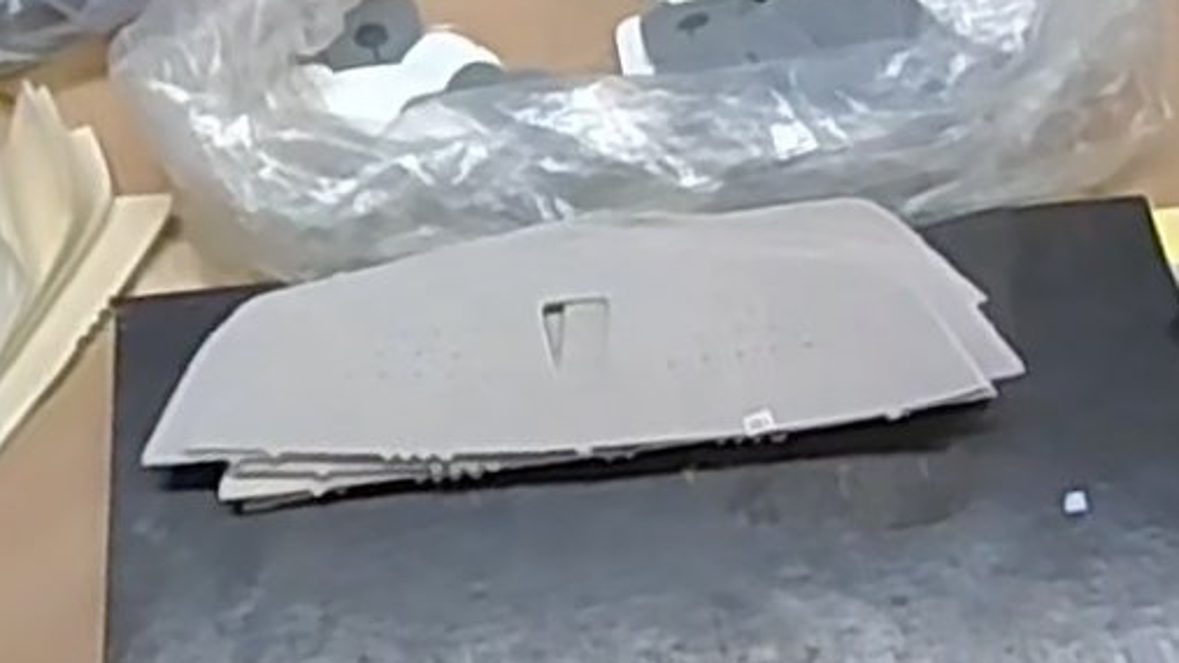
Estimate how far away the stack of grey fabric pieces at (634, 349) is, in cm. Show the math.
Edges: (141, 462), (1015, 349)
Actual size: about 23.9 cm
Size in pixels = sqrt((1015 - 141)^2 + (462 - 349)^2) = 881 px
Focal length: about 1600 px
Distance from the camera = focal length * actual size / size in pixels = 1600 * 23.9 / 881 = 43.4 cm
